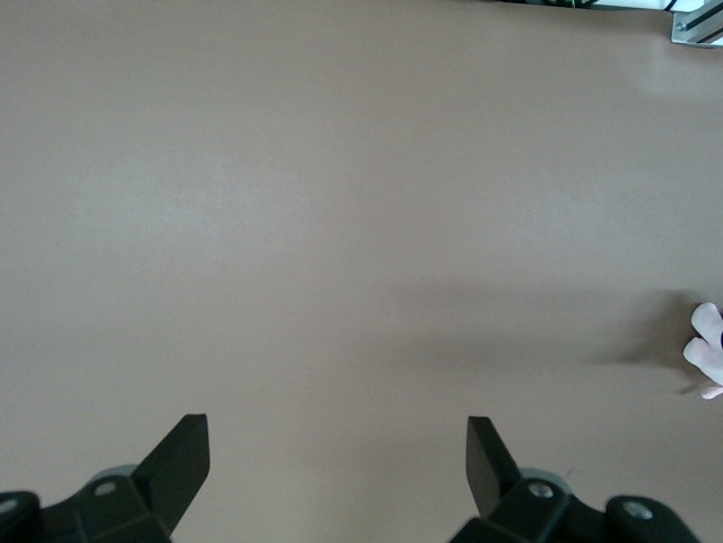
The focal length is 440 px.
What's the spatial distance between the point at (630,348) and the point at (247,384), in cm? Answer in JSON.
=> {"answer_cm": 57.7}
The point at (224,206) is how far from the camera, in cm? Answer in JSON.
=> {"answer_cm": 61.1}
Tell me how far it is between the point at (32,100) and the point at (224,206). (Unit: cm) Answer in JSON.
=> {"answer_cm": 28.9}
